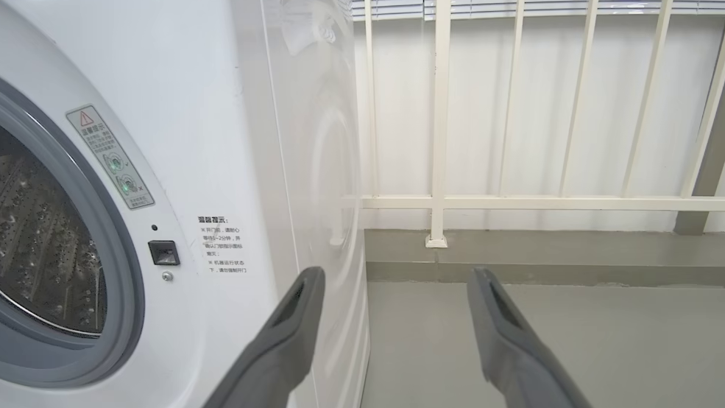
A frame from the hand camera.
1. What is the depth value of the white railing at (576, 201) (m)? Round it.
1.2
2. How far from the white railing at (576, 201) is pixel (25, 62) (m)? Round it.
1.4
3. I need to know if pixel (717, 224) is closer than 2 m to the camera. Write 1 for yes and 0 for no.
1
4. So how far away from us is pixel (11, 264) in this picture (m)? Round it.
0.5
